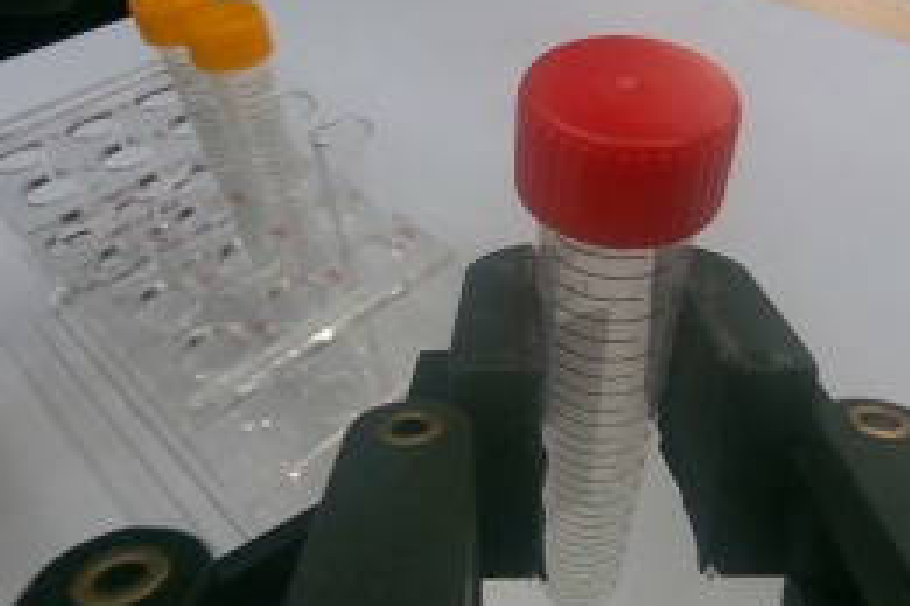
> Which side edge, right or left, could the red cap at (631, 106) reach with the shorter sideways trip?
right
> Suppose two grippers wait at opposite side edges of the image. Which one, left or right, has the shorter reach to the orange cap at (229, 36)?
left
> If the image were rotated by 180 degrees, would the orange cap at (229, 36) lie to the left or right of the red cap at (631, 106)?
right
> In a depth visualization where nearer surfaces are drawn brighter, which would appear brighter, the red cap at (631, 106) or the orange cap at (229, 36)?
the red cap
